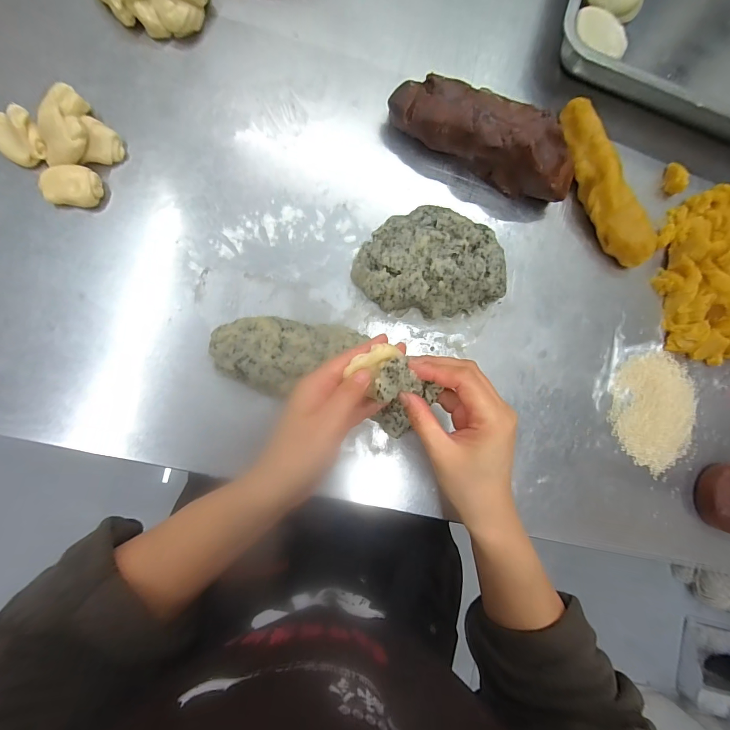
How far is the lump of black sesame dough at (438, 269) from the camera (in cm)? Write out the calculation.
Endpoints: (352, 264), (505, 263)
Actual size ≈ 15.1 cm
Apparent size = sqrt((505 - 352)^2 + (264 - 263)^2) = 153 px
Focal length ≈ 350 px
Distance = focal length * actual size / apparent size = 350 * 15.1 / 153 = 34.5 cm
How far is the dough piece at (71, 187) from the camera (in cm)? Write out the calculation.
Endpoints: (38, 182), (105, 189)
Actual size ≈ 6.0 cm
Apparent size = sqrt((105 - 38)^2 + (189 - 182)^2) = 67 px
Distance = focal length * actual size / apparent size = 350 * 6.0 / 67 = 31.3 cm
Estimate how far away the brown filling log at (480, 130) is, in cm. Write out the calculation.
Endpoints: (388, 106), (573, 170)
Actual size ≈ 19.8 cm
Apparent size = sqrt((573 - 388)^2 + (170 - 106)^2) = 196 px
Distance = focal length * actual size / apparent size = 350 * 19.8 / 196 = 35.4 cm
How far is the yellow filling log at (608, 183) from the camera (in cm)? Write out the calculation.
Endpoints: (563, 107), (641, 264)
Actual size ≈ 18.6 cm
Apparent size = sqrt((641 - 563)^2 + (264 - 107)^2) = 175 px
Distance = focal length * actual size / apparent size = 350 * 18.6 / 175 = 37.2 cm
